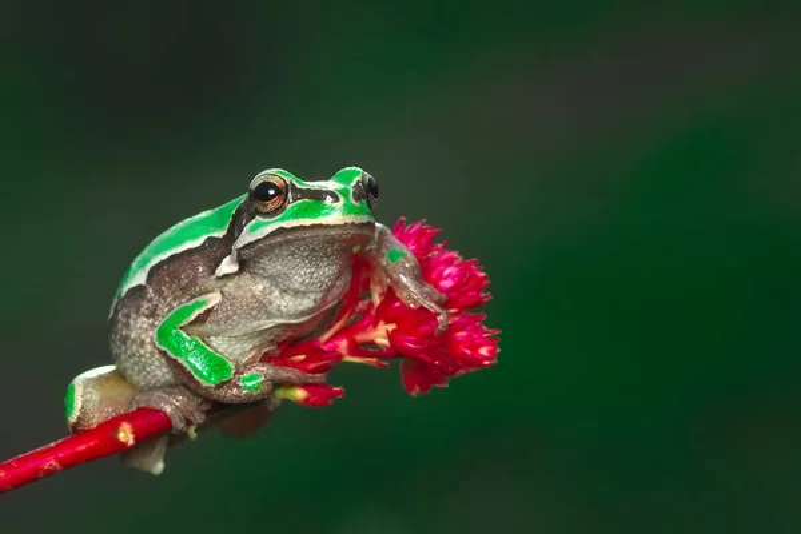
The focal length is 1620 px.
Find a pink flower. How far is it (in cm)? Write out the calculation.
Pixel: (403, 326)
Endpoints: (281, 390), (486, 289)
Apparent size = √((486 - 281)² + (390 - 289)²) = 229 px
True size ≈ 2.5 cm
Depth = focal length × true size / apparent size = 1620 × 2.5 / 229 = 17.7 cm
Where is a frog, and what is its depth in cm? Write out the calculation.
Pixel: (239, 303)
Endpoints: (68, 423), (378, 191)
Apparent size = √((378 - 68)² + (423 - 191)²) = 387 px
True size ≈ 4.2 cm
Depth = focal length × true size / apparent size = 1620 × 4.2 / 387 = 17.6 cm
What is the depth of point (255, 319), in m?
0.18
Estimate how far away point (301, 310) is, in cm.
17.8
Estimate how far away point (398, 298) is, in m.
0.18
